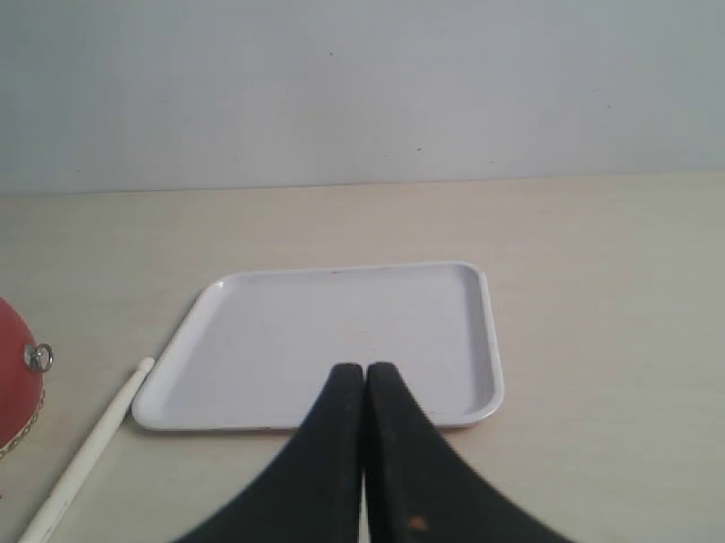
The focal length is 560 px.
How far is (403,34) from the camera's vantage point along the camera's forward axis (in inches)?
24.29

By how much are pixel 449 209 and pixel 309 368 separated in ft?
0.920

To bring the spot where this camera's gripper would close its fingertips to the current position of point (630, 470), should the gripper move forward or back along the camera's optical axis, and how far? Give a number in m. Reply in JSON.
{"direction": "forward", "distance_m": 0.197}

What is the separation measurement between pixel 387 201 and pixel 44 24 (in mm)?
483

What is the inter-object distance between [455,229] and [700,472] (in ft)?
1.059

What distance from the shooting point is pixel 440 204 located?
644 millimetres

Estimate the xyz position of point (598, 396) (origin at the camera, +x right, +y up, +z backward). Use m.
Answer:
(0.155, -0.096, -0.366)

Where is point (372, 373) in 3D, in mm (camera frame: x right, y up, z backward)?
(2, -24, -109)

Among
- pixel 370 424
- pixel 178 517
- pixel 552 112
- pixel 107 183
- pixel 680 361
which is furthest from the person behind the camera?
pixel 107 183

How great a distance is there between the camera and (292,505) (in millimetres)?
67

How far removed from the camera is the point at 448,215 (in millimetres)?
616

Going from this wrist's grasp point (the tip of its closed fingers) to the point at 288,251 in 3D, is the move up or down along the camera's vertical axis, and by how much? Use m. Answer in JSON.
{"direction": "up", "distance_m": 0.031}

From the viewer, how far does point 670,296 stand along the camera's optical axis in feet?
1.461

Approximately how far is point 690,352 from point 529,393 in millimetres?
119

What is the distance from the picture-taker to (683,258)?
1.599 feet

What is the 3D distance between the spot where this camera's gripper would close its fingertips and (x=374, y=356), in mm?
307

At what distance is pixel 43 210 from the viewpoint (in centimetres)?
79.0

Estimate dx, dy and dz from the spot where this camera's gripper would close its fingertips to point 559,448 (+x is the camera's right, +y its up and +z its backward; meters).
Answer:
(0.117, -0.085, -0.215)

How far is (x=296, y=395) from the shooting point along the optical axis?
400mm

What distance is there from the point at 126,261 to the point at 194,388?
259 mm

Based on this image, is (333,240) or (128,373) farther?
(333,240)

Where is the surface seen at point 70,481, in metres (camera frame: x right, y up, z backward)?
(-0.186, -0.149, -0.362)

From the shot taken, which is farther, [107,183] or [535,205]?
[107,183]

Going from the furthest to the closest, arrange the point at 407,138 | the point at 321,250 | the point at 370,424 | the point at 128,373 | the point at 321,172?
the point at 321,172, the point at 407,138, the point at 321,250, the point at 128,373, the point at 370,424

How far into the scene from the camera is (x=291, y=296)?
50.9 centimetres

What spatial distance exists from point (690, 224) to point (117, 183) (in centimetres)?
72.4

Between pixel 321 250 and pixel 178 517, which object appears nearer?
pixel 178 517
